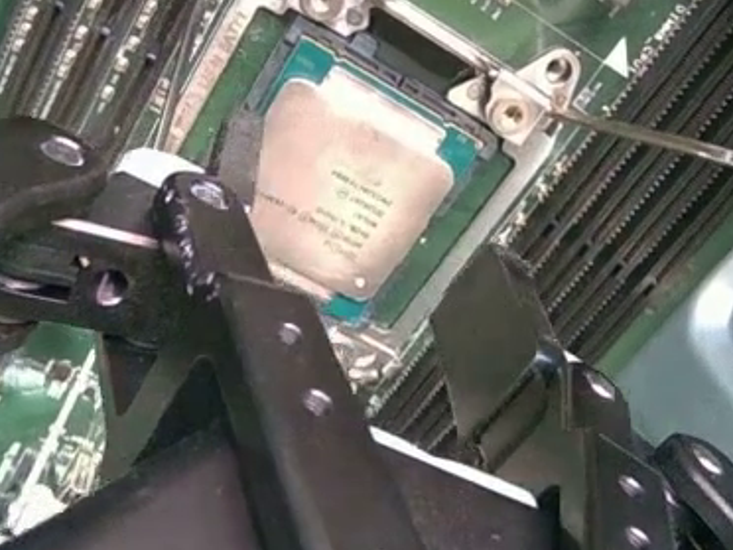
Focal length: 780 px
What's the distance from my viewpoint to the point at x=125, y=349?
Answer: 10.4 cm
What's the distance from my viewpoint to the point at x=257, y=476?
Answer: 7.0 cm
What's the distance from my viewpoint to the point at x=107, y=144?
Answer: 17.0 cm
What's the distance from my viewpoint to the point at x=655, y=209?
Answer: 18.6 cm
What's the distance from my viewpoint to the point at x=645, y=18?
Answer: 16.8 cm
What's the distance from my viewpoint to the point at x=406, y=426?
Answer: 21.2 cm
